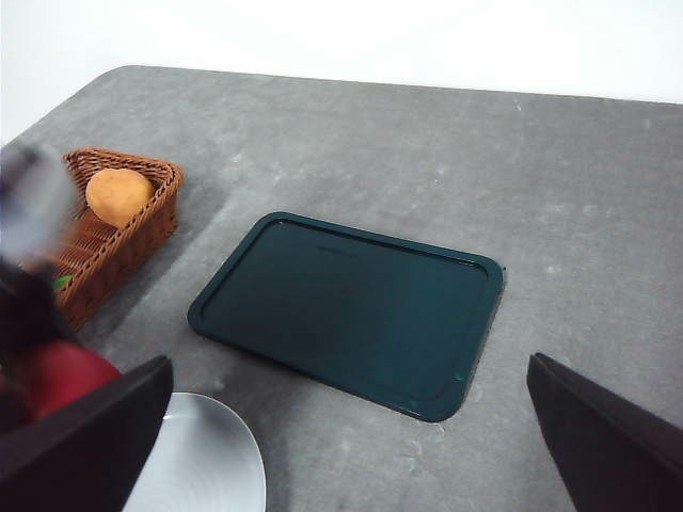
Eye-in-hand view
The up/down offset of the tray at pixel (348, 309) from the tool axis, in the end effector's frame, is 0.13 m down.
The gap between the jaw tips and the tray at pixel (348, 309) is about 0.31 m.
